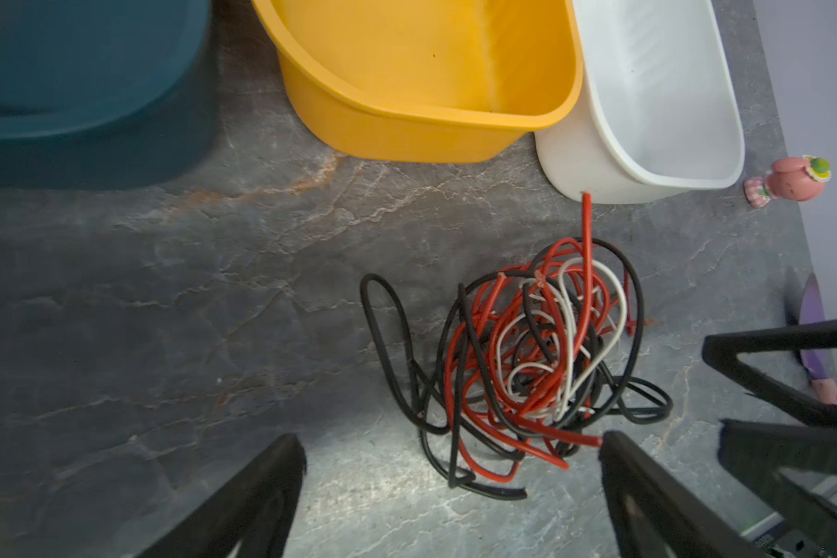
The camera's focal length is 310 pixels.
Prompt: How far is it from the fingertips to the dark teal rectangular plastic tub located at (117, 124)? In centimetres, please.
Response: 13.2 centimetres

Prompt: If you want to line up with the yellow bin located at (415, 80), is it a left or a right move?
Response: Left

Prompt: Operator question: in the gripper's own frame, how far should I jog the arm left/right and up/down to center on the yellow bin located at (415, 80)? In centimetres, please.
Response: Left by 1.6 centimetres, up by 10.2 centimetres

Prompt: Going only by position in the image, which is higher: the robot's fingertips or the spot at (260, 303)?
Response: The spot at (260, 303)

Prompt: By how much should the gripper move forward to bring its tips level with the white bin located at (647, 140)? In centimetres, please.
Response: 25.0 centimetres

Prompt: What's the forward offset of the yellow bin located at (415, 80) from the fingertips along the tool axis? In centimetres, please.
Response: 17.5 centimetres

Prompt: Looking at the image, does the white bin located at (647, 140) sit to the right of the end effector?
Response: Yes

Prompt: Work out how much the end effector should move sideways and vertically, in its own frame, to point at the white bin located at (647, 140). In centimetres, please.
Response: Right by 19.3 centimetres, up by 6.1 centimetres

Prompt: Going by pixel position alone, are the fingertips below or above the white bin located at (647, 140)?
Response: Below

